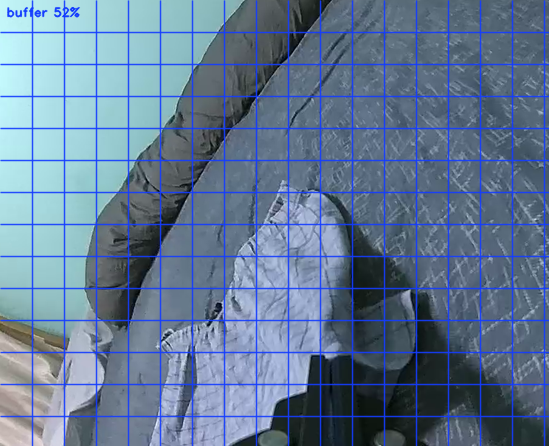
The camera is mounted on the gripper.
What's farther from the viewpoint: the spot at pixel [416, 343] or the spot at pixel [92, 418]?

the spot at pixel [92, 418]

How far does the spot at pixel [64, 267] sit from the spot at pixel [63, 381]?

53.4 centimetres

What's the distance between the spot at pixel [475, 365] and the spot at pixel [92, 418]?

132.9 centimetres

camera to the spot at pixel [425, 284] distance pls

18.0 centimetres

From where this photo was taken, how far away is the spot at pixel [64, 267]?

160.0 centimetres

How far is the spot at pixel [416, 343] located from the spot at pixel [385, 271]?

5.6 centimetres

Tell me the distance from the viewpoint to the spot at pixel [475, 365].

12.7 centimetres

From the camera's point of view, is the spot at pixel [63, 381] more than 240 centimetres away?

no

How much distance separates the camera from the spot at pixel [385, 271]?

21.3 centimetres

